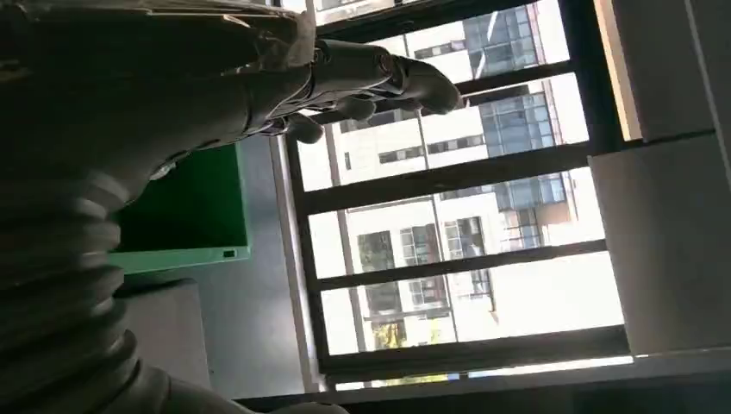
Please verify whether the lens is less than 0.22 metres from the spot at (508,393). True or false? false
